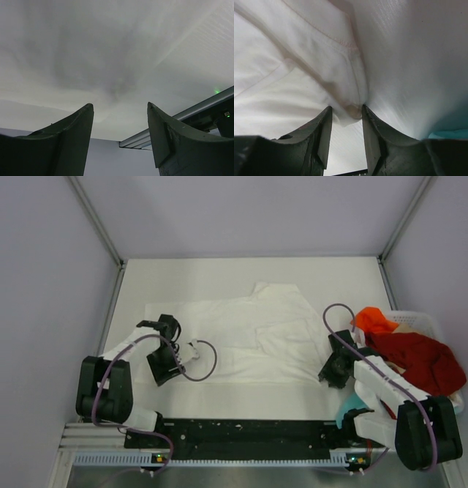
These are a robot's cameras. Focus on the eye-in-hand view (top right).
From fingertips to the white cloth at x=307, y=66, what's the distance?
5.8 cm in a straight line.
